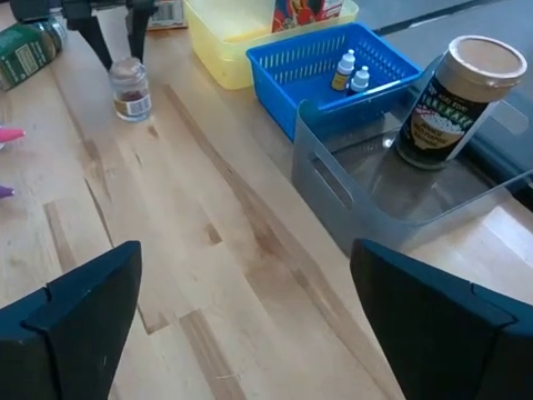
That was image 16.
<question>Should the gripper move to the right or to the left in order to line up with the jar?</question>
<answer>left</answer>
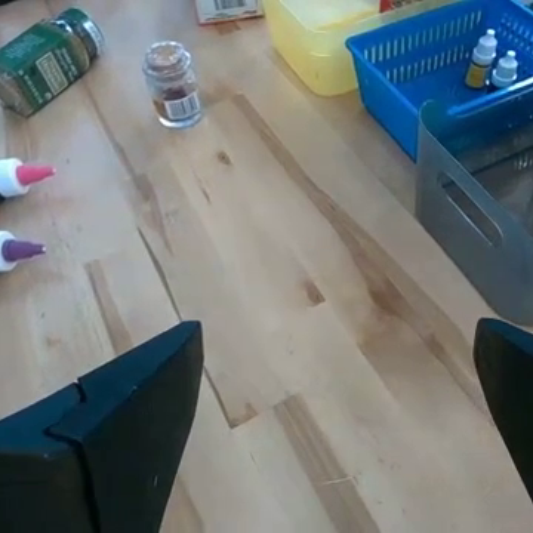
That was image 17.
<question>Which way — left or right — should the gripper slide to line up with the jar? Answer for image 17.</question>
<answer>left</answer>
